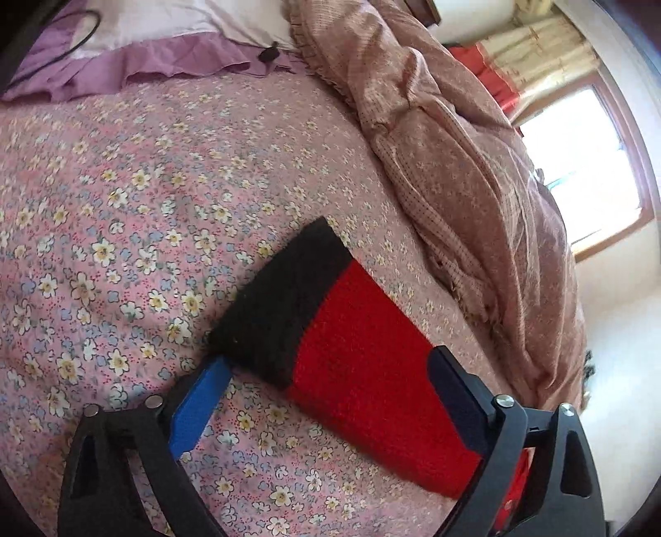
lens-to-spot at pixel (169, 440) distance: 0.049 meters
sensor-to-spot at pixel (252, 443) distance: 0.088 meters
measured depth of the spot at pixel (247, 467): 0.081 meters
